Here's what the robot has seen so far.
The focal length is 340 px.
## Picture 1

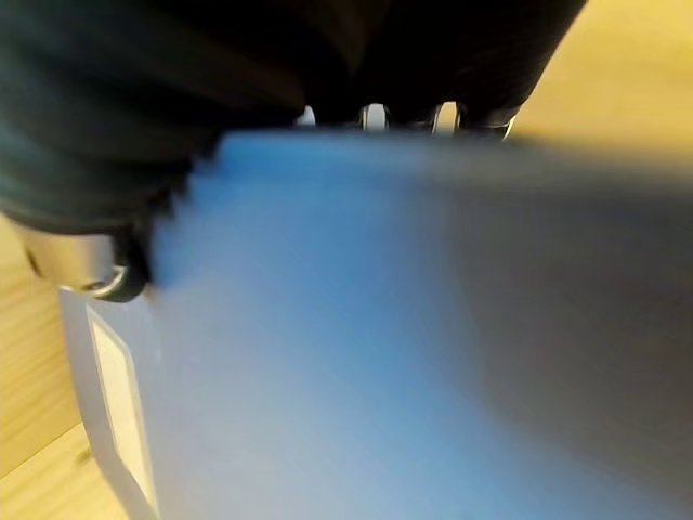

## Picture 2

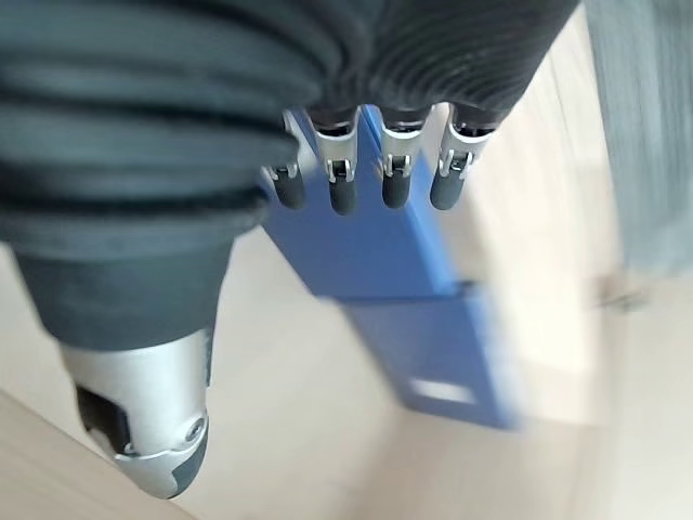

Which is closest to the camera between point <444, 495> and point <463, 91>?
point <463, 91>
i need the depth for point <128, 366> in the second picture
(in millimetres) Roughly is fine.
61
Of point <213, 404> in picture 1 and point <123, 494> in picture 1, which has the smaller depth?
point <213, 404> in picture 1
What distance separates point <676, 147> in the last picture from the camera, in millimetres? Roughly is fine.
584
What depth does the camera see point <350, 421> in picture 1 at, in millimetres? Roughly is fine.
67
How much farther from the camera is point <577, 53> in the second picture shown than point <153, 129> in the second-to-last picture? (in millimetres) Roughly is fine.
468
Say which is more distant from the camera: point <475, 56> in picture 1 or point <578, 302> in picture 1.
point <475, 56> in picture 1
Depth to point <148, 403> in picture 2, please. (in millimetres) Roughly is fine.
67
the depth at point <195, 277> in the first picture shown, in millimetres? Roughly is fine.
86
